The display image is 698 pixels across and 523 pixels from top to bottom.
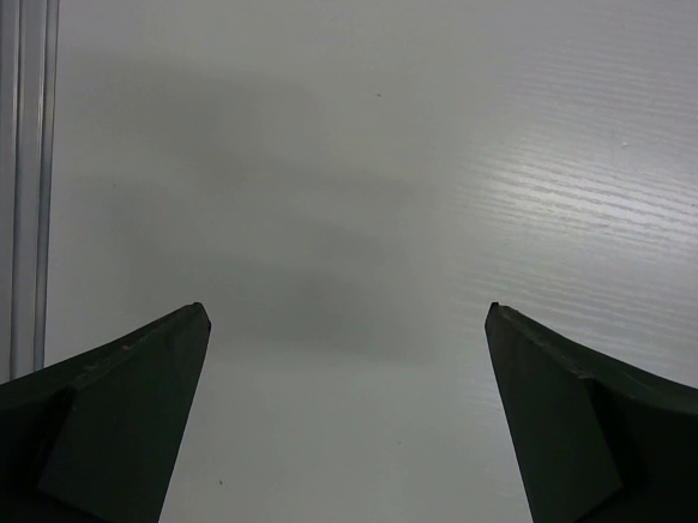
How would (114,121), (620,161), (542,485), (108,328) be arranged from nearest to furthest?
1. (542,485)
2. (620,161)
3. (114,121)
4. (108,328)

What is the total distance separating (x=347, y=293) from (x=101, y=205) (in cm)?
13.5

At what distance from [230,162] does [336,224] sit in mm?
61

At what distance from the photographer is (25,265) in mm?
257

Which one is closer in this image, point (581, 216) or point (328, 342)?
point (581, 216)

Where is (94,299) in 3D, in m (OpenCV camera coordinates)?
(-0.138, 0.020, 0.258)

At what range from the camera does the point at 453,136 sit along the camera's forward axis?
8.69 inches

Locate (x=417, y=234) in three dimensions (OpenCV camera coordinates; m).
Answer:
(0.034, -0.013, 0.232)

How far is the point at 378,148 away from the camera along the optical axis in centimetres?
22.6

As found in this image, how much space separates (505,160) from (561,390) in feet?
0.496

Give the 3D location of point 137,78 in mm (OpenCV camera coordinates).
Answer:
(-104, -90, 232)

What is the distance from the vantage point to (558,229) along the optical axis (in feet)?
0.735

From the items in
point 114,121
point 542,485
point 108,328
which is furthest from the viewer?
point 108,328

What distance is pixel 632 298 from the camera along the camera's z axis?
22.6 cm

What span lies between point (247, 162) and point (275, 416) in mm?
137

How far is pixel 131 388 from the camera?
0.105m

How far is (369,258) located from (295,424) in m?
0.102

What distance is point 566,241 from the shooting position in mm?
224

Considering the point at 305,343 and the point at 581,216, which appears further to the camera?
the point at 305,343

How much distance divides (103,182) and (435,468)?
0.762 ft

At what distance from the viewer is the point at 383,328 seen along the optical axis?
24.3 cm

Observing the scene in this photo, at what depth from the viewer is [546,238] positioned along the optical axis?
0.739 ft

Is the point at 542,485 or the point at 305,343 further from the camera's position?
the point at 305,343
